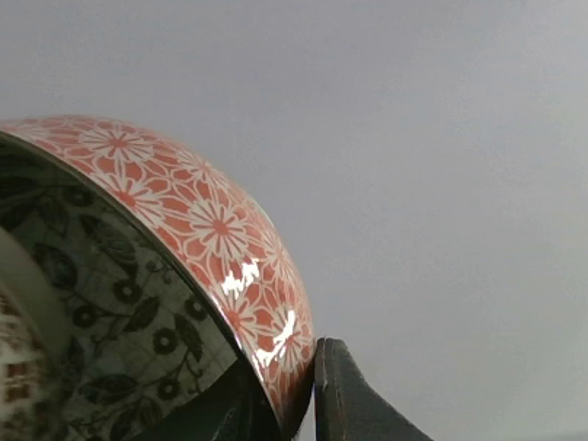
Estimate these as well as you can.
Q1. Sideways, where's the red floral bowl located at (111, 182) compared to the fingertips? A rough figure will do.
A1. 3 centimetres to the left

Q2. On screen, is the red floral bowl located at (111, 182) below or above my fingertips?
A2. above

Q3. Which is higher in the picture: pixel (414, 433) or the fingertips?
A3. the fingertips

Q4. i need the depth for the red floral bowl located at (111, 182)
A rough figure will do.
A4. 11 centimetres

